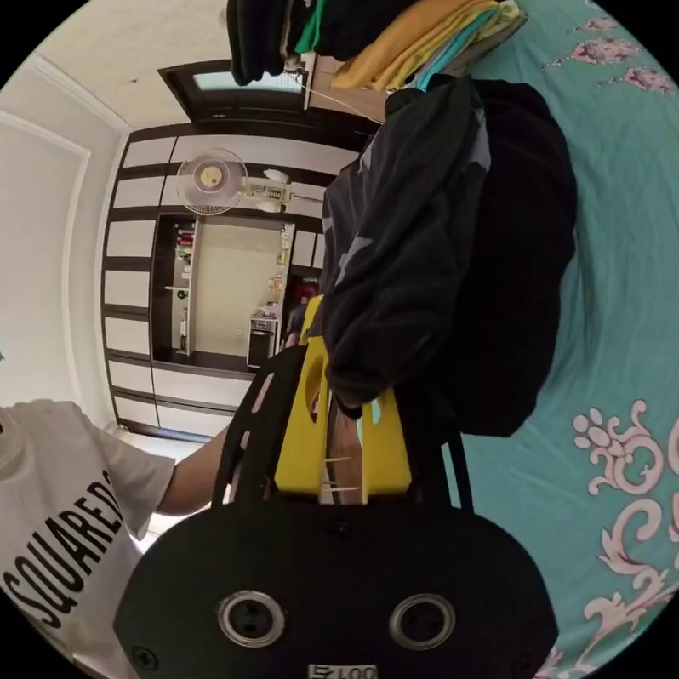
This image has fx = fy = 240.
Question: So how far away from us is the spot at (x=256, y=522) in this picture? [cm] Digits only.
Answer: 4.4

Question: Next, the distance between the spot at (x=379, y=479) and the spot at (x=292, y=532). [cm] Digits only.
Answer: 2.9

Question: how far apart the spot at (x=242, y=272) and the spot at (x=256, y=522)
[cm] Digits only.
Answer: 342.0

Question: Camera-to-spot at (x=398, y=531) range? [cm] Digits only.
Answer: 4.3

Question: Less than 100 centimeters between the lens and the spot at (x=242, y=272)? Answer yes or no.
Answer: No.

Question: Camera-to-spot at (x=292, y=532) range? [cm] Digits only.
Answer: 4.3

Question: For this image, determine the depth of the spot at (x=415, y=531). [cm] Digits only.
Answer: 4.3

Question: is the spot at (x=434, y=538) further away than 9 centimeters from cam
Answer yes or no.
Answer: No.

